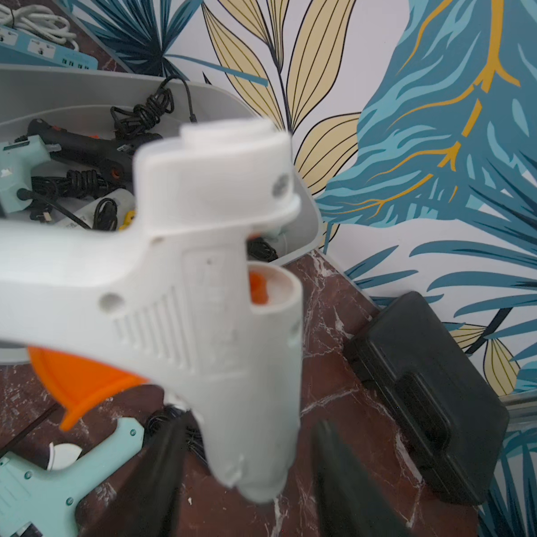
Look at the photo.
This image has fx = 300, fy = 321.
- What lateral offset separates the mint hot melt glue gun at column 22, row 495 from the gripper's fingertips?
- From here, 17.7 cm to the left.
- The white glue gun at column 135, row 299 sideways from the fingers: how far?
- 2.2 cm to the left, more or less.
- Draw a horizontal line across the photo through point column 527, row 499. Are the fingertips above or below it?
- The fingertips appear above point column 527, row 499 in the photo.
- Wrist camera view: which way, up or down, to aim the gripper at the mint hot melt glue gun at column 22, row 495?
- Looks like down.
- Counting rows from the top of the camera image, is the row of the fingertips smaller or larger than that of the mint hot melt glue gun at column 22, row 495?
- The row number is smaller for the fingertips.
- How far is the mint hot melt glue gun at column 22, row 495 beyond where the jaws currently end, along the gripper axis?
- About 7.2 cm along the axis.
